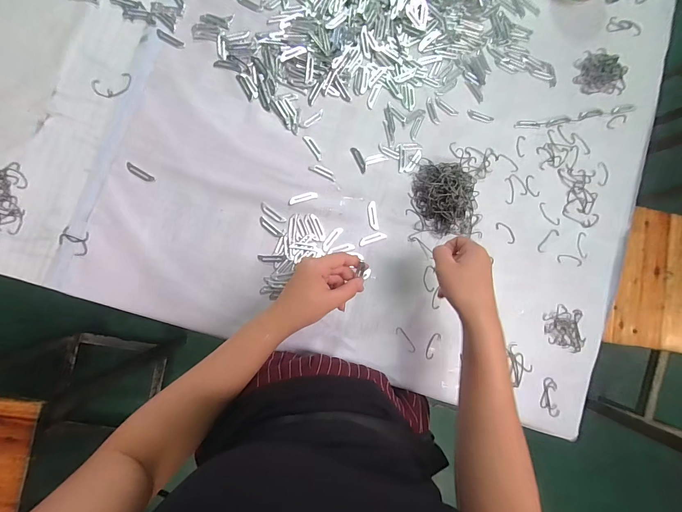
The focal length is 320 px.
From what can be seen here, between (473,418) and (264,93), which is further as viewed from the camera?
(264,93)

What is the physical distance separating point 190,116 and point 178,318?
27.6cm

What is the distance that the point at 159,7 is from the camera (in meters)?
0.46

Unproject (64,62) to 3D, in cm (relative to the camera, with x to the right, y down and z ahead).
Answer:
(-37.8, -26.3, 44.1)

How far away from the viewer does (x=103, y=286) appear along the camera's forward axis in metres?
0.41

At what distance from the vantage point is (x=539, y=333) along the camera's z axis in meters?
0.49

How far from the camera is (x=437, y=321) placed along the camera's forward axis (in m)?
0.47

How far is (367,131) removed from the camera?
1.567ft

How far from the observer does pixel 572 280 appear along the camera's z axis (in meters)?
0.49

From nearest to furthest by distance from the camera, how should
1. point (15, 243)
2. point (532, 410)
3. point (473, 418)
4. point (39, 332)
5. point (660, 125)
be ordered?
point (473, 418) → point (15, 243) → point (532, 410) → point (660, 125) → point (39, 332)

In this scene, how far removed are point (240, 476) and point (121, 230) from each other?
0.35 meters

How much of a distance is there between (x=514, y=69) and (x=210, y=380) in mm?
611

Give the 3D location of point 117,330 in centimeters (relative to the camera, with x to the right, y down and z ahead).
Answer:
(-74.7, 25.0, 108.1)

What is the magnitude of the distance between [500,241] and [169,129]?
1.640 ft

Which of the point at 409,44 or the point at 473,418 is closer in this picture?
the point at 473,418

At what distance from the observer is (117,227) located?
1.406 ft

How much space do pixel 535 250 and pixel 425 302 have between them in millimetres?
189

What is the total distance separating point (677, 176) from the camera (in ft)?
3.46

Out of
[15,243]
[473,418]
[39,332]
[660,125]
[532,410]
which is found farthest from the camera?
[39,332]

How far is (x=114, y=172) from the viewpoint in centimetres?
43.4

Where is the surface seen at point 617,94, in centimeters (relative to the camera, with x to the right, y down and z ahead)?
(44.7, -26.2, 52.2)

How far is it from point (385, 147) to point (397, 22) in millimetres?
193

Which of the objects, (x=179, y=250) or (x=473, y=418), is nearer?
(x=473, y=418)
